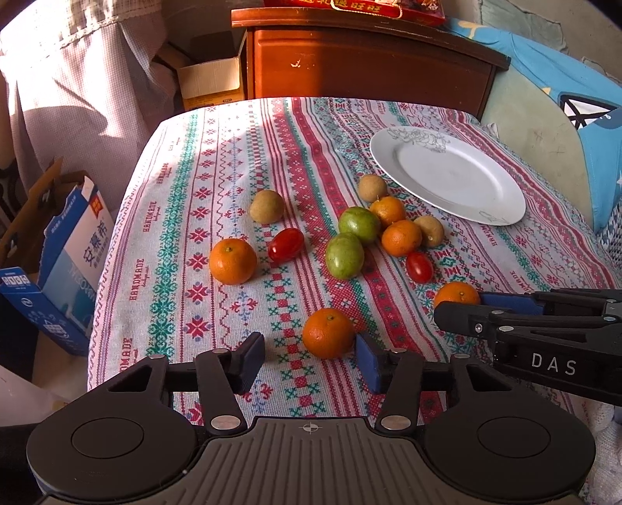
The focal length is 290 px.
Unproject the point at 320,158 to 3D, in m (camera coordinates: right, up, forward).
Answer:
(0.009, 0.124, 0.311)

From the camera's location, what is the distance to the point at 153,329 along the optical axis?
168 mm

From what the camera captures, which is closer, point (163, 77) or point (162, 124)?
point (162, 124)

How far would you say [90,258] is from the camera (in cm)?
40.6

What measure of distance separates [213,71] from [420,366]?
1.955 feet

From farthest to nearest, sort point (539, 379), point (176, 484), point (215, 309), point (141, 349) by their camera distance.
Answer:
point (215, 309)
point (141, 349)
point (539, 379)
point (176, 484)

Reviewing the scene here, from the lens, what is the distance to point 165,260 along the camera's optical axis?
0.206 meters

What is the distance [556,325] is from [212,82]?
61.7cm

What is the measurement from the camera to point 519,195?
11.33 inches

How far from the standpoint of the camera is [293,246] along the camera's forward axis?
210 mm

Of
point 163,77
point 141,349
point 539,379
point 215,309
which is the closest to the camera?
point 539,379

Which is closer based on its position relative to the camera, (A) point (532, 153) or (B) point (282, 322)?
(B) point (282, 322)

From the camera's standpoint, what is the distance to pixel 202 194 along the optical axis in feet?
0.855

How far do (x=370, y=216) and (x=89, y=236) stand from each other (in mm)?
476

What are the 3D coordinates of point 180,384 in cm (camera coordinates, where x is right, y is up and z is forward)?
(-4.5, -4.0, 8.7)

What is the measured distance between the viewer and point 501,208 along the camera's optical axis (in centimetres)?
27.3

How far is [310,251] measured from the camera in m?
0.224

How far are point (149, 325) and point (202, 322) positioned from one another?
38mm

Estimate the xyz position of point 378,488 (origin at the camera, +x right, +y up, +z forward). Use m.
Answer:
(0.012, -0.040, 0.041)

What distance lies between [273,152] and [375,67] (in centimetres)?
25.6

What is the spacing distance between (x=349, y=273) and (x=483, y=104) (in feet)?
1.743

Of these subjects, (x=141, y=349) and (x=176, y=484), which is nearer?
(x=176, y=484)

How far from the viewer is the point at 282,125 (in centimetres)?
36.1
